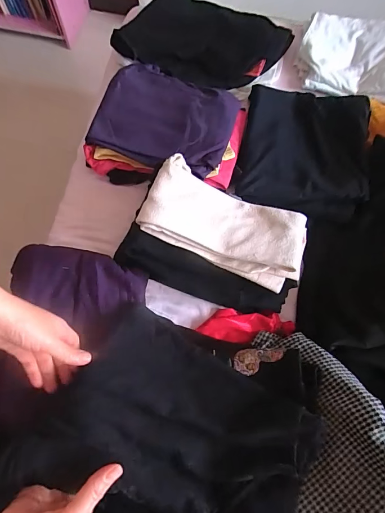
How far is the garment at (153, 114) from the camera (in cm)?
58.4
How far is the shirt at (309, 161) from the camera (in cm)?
59.8
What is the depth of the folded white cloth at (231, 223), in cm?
48.4
